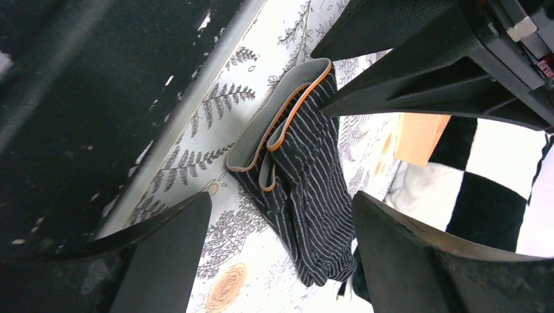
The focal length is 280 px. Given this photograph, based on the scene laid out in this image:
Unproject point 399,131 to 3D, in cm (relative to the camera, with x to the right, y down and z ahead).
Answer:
(19.3, -4.6, 45.4)

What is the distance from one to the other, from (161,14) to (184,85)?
2.8 cm

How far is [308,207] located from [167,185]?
12.4cm

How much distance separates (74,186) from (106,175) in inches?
0.42

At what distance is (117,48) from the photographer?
3.63 inches

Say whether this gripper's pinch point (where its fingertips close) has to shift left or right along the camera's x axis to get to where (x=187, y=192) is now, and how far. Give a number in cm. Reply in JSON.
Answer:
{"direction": "left", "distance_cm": 4.5}

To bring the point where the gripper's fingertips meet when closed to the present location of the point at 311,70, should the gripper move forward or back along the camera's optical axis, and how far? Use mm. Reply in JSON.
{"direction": "forward", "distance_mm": 22}

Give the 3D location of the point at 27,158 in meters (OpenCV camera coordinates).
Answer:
(-0.075, 0.000, 0.083)

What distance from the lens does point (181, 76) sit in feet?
0.376

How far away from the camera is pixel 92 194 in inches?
4.03

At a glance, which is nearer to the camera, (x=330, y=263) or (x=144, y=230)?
(x=144, y=230)

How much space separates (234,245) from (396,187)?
1.509ft

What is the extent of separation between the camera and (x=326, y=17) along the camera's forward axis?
0.605 feet

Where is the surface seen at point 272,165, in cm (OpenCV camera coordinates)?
(-0.4, 0.3, 15.6)

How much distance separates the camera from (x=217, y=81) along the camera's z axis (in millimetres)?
131

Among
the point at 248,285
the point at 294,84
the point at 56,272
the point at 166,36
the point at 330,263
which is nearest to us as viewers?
the point at 56,272

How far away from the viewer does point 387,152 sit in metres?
0.458

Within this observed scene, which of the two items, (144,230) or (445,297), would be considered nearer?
(445,297)

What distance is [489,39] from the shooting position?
0.315 feet

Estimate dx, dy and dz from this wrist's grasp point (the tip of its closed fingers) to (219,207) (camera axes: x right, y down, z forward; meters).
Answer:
(-0.034, 0.009, 0.015)

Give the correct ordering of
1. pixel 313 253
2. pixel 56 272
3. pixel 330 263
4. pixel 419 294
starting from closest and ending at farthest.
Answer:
1. pixel 56 272
2. pixel 419 294
3. pixel 313 253
4. pixel 330 263

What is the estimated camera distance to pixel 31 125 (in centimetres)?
8.1

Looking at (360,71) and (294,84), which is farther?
(360,71)

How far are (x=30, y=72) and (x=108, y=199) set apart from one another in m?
0.050

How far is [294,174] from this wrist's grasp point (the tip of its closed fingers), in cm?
3.0

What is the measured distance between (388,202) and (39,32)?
1.872 ft

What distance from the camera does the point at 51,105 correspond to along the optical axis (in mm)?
83
